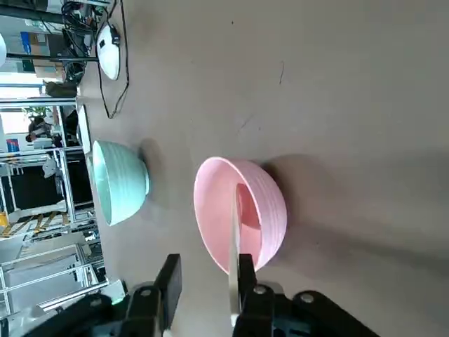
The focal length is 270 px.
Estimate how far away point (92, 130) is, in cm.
126.6
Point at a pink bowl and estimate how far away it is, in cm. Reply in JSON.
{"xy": [262, 203], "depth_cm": 22.1}
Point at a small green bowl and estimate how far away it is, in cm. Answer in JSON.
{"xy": [121, 173], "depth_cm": 55.9}
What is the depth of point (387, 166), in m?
0.18
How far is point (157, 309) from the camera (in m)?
0.10
